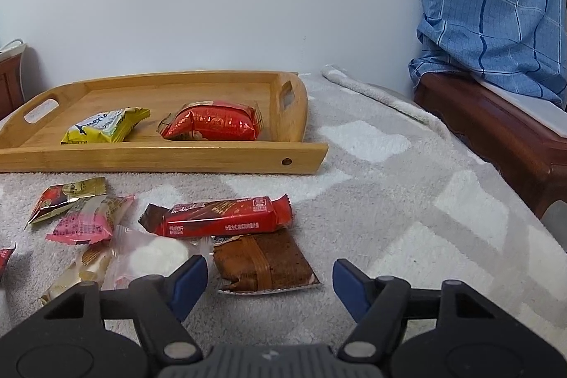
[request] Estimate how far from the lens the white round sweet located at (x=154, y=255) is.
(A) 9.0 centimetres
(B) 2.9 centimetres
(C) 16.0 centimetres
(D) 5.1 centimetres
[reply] (C)
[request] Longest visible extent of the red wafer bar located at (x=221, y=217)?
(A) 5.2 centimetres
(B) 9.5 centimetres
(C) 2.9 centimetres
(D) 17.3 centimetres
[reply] (B)
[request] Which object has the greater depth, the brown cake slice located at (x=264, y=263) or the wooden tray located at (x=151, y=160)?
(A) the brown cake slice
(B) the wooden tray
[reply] (B)
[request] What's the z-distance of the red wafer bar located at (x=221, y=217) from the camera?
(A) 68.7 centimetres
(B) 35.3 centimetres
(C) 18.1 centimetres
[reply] (C)
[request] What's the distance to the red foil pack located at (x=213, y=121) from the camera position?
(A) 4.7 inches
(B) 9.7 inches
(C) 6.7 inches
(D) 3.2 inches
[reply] (B)
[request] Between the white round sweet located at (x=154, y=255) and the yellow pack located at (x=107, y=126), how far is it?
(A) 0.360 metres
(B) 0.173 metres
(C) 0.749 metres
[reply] (B)
